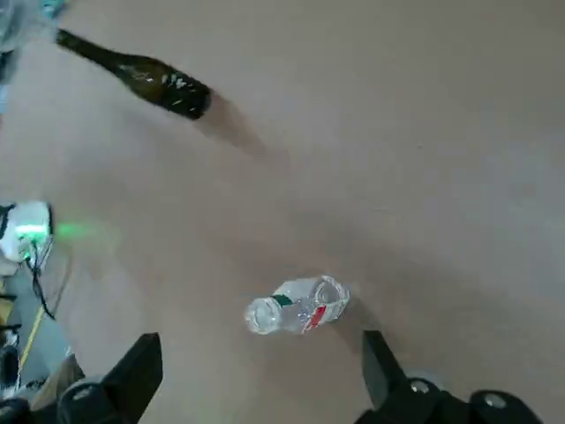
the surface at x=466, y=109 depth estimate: 48 cm
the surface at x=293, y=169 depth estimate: 63 cm
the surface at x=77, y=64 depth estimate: 112 cm
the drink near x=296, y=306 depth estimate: 40 cm
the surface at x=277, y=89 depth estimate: 66 cm
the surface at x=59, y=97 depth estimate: 117 cm
